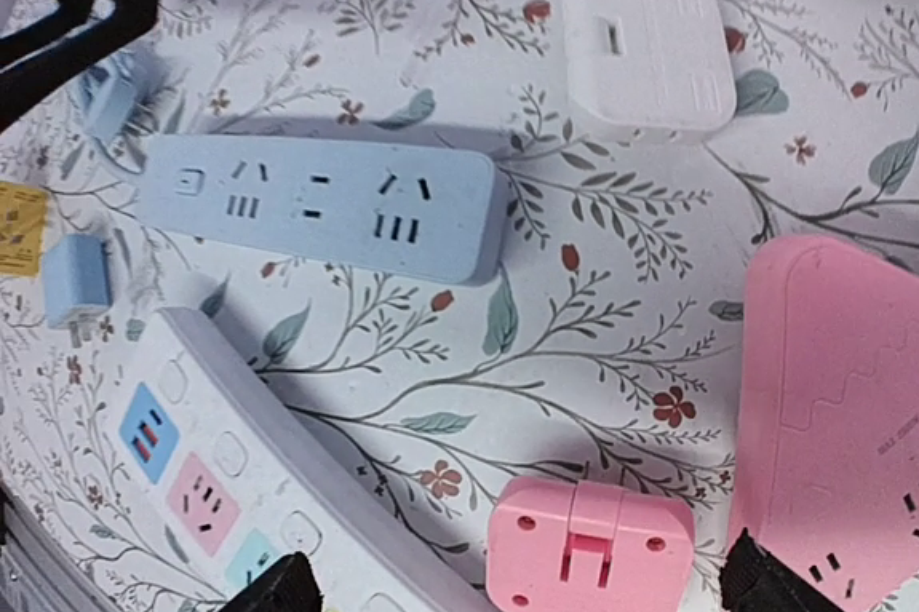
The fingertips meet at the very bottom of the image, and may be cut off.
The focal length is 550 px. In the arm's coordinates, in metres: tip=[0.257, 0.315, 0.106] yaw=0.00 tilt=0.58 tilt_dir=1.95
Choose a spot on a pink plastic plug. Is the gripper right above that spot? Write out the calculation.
Pink plastic plug: at (592, 558)
Going straight down, the gripper lands at: (571, 499)
Error right in the picture ≈ 0.006 m
Error up in the picture ≈ -0.020 m
Picture right, in the arm's axes = (cos(yaw), sin(yaw)) = (cos(0.00), sin(0.00)) = (1.000, 0.000)
Picture up, in the arm's axes = (-sin(yaw), cos(yaw)) = (0.000, 1.000)
Move = error right × picture right + error up × picture up = 0.006 × (1.000, 0.000) + (-0.020) × (0.000, 1.000) = (0.006, -0.020) m
New position = tip + move = (0.257, 0.315) + (0.006, -0.020) = (0.263, 0.295) m
Distance to move = √(0.006² + (-0.020)²) = 0.021 m
Lined up (within 0.02 m)? 0.021 ≥ 0.02, so no
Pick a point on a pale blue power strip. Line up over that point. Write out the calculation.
Pale blue power strip: at (409, 210)
Going straight down, the gripper lands at: (571, 499)
Error right in the picture ≈ -0.049 m
Error up in the picture ≈ 0.092 m
Picture right, in the arm's axes = (cos(yaw), sin(yaw)) = (cos(0.00), sin(0.00)) = (1.000, 0.000)
Picture up, in the arm's axes = (-sin(yaw), cos(yaw)) = (0.000, 1.000)
Move = error right × picture right + error up × picture up = -0.049 × (1.000, 0.000) + 0.092 × (0.000, 1.000) = (-0.049, 0.092) m
New position = tip + move = (0.257, 0.315) + (-0.049, 0.092) = (0.208, 0.407) m
Distance to move = √((-0.049)² + 0.092²) = 0.104 m
Lined up to begin with (within 0.02 m)? 0.104 ≥ 0.02, so no
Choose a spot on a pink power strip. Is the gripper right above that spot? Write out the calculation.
Pink power strip: at (883, 409)
Going straight down, the gripper lands at: (571, 499)
Error right in the picture ≈ 0.091 m
Error up in the picture ≈ 0.024 m
Picture right, in the arm's axes = (cos(yaw), sin(yaw)) = (cos(0.00), sin(0.00)) = (1.000, 0.000)
Picture up, in the arm's axes = (-sin(yaw), cos(yaw)) = (0.000, 1.000)
Move = error right × picture right + error up × picture up = 0.091 × (1.000, 0.000) + 0.024 × (0.000, 1.000) = (0.091, 0.024) m
New position = tip + move = (0.257, 0.315) + (0.091, 0.024) = (0.348, 0.339) m
Distance to move = √(0.091² + 0.024²) = 0.094 m
Lined up (within 0.02 m)? 0.094 ≥ 0.02, so no
